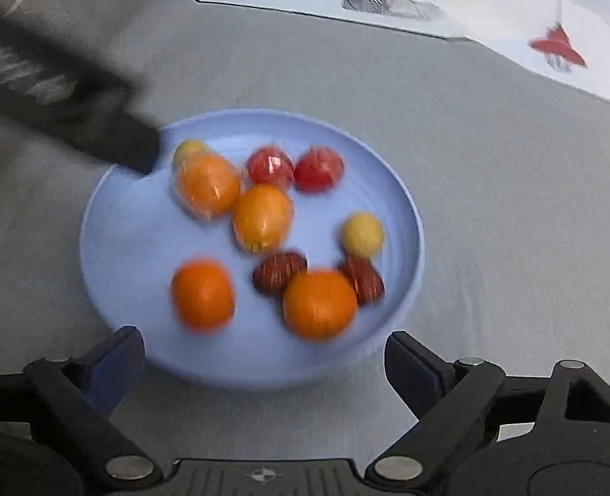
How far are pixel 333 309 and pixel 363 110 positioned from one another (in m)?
0.205

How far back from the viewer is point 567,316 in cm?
26.0

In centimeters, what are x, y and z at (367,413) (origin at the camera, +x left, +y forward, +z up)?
(-3.3, 22.0, -8.4)

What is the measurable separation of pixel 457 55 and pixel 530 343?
0.322 meters

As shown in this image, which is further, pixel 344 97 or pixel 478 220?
pixel 344 97

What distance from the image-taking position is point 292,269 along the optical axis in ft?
0.806

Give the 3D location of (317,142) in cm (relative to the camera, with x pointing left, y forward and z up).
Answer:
(-0.9, 31.4, 7.3)

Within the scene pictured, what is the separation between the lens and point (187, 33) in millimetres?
432

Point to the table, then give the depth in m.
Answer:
[543, 198], 0.322 m

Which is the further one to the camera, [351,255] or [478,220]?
[478,220]

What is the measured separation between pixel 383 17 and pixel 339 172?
279 mm

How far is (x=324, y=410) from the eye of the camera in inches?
8.68

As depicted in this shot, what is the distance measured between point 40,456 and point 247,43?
441 millimetres

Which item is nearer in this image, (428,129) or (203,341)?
(203,341)

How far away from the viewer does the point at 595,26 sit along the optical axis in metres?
0.457

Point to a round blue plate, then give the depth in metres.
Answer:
[124, 247], 0.260 metres

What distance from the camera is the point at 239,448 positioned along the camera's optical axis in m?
0.206

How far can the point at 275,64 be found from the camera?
1.321 feet

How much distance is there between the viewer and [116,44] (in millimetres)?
378

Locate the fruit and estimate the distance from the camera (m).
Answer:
(262, 217), 0.256 m
